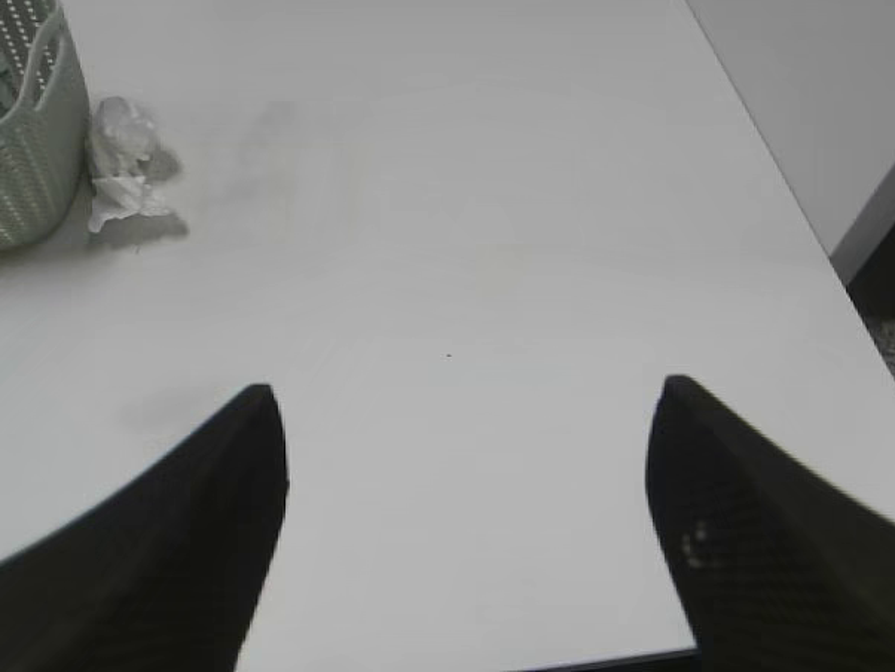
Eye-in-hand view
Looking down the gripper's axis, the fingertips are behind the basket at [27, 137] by 272 mm.
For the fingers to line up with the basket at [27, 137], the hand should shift 216 mm left.
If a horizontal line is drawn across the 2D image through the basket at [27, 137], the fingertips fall below it.
